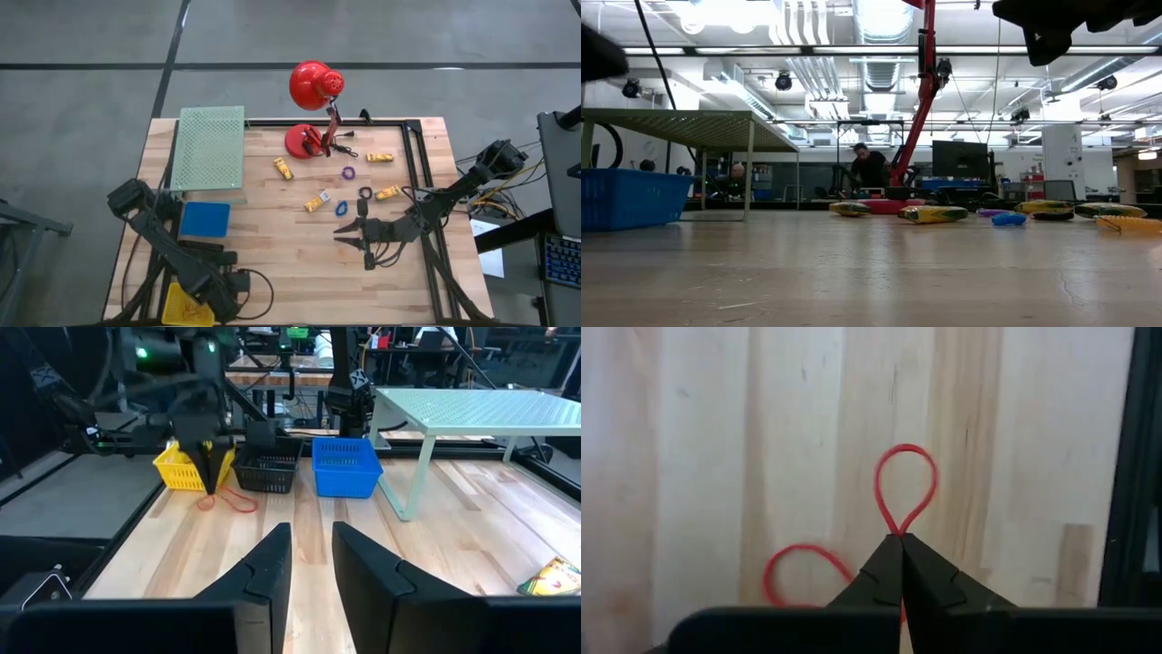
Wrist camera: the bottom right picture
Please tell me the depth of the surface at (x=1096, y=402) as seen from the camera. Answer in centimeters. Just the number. 13.9
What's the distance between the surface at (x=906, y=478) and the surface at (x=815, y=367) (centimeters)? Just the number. 6.8
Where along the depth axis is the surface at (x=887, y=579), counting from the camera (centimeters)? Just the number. 7.0
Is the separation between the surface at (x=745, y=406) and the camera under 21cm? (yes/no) yes
